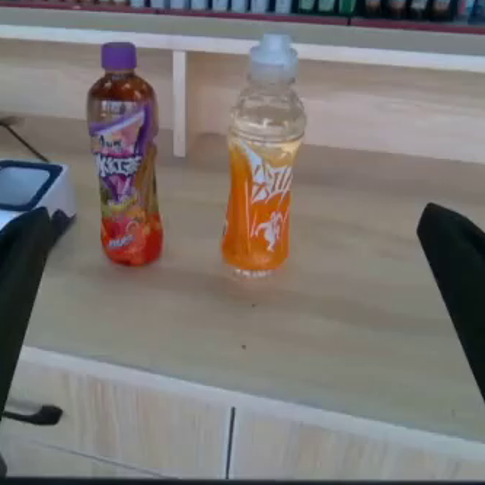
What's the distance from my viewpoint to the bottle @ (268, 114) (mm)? The depth is 367 mm.
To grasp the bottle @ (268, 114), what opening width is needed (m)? About 0.052 m across.
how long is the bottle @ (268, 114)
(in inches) About 8.4 in, I think.
